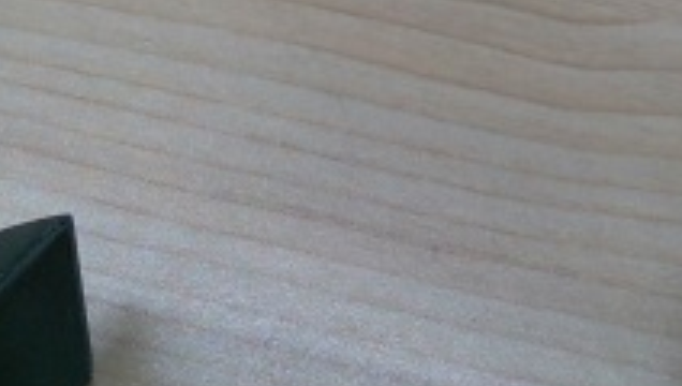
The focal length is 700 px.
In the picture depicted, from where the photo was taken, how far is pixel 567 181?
106mm

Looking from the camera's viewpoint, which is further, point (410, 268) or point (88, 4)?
point (88, 4)

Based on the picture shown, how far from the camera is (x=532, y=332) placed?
0.313 ft

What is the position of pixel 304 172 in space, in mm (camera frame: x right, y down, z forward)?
(-6, -3, 108)

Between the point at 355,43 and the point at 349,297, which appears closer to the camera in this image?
the point at 349,297

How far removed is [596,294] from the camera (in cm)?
9.8

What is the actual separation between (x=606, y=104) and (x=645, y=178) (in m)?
0.014

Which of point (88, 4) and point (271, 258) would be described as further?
point (88, 4)

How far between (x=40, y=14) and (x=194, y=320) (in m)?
0.065

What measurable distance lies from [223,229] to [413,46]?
0.045 metres

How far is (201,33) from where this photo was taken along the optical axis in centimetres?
12.2

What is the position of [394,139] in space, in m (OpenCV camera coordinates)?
(0.008, -0.008, 0.111)

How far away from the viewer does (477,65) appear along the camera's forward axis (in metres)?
0.117

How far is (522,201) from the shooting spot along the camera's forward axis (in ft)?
0.344

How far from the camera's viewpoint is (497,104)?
113mm

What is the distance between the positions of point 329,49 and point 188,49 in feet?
0.079

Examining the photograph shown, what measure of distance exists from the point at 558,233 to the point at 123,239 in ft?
0.210

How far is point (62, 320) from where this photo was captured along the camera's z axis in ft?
0.249

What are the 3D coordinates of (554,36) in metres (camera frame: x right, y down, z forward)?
(0.037, -0.027, 0.119)

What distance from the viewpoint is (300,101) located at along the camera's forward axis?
0.376ft
